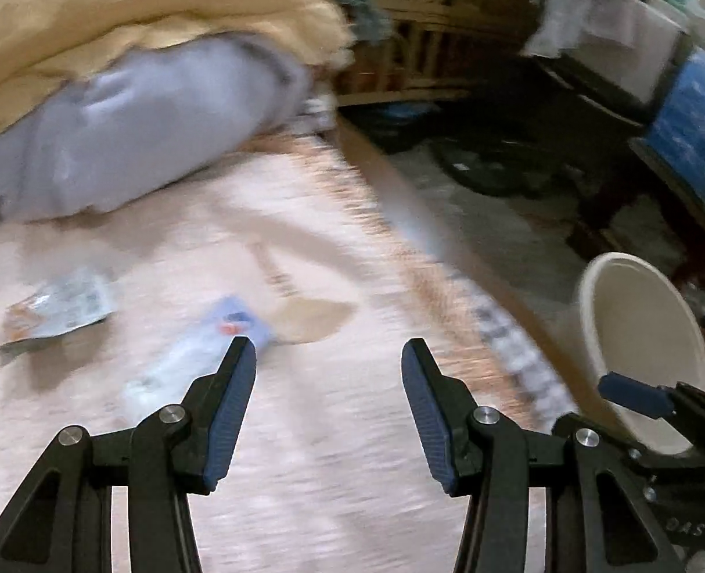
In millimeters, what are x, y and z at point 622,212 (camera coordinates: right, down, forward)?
(844, -208, 859)

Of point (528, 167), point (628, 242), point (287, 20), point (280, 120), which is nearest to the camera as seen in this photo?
point (287, 20)

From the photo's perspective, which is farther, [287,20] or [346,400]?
[287,20]

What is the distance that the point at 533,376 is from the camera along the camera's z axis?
238 millimetres

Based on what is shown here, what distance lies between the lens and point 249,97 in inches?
11.66

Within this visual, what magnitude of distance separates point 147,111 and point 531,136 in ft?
4.758

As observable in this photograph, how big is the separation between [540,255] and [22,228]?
1.206 m

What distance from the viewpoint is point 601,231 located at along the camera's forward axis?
0.943 metres

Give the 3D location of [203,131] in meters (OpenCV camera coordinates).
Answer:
(-0.130, -0.136, 0.274)

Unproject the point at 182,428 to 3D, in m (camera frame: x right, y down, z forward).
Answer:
(-0.038, 0.034, 0.072)

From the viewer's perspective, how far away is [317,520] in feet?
0.598

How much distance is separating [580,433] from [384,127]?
1.113 metres

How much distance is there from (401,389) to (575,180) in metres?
1.344

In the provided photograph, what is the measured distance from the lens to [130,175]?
9.70 inches

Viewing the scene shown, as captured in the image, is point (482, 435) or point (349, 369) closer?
point (482, 435)

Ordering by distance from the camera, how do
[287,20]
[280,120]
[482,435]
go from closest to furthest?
[482,435] → [287,20] → [280,120]

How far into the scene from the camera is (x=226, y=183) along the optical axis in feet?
1.002

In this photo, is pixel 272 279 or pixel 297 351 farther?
pixel 272 279

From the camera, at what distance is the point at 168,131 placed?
0.247 metres

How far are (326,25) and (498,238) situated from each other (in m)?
0.865

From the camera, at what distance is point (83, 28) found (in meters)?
0.185

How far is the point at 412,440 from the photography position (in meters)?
0.217

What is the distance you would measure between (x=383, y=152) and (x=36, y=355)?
3.686ft
